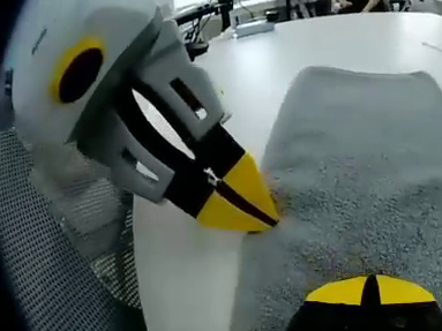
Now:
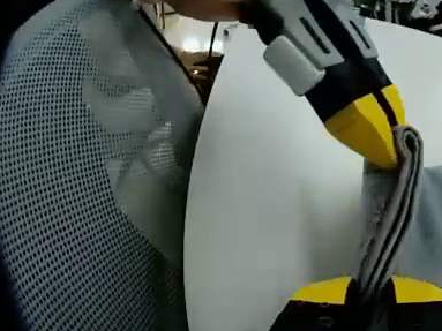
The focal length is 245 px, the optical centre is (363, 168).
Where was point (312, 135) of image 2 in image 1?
hidden
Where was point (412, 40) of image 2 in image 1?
[327, 24]
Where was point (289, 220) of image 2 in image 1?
hidden
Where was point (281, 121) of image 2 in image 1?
hidden
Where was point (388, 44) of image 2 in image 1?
[302, 34]
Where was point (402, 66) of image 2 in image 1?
[318, 45]
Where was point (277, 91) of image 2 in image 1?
hidden
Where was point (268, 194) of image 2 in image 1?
hidden
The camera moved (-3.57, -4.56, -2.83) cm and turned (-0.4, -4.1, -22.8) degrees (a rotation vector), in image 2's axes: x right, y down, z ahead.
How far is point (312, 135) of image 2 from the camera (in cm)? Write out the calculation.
Same point in image 1: hidden, so can't triangulate
Depth by eye ~ 25.0 cm
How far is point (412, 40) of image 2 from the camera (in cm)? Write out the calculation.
Same point in image 1: (327, 24)
Lens distortion: too large to triangulate
Depth by eye ~ 63.8 cm
